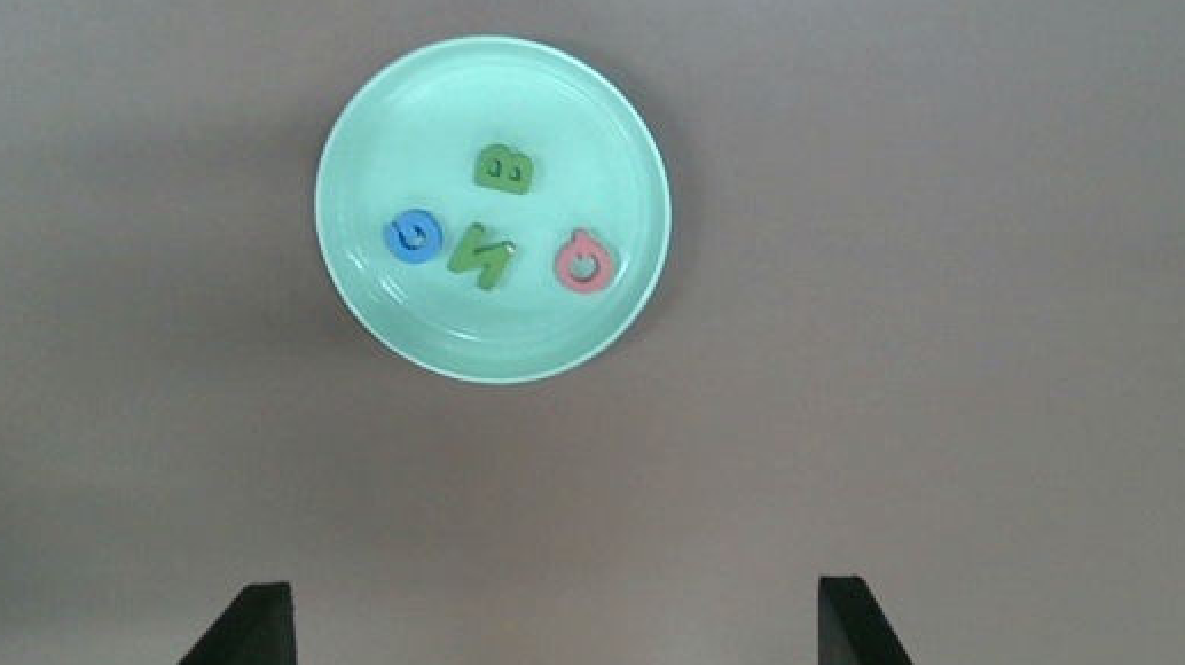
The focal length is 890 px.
The true width of the mint green plate is 19.7 cm.
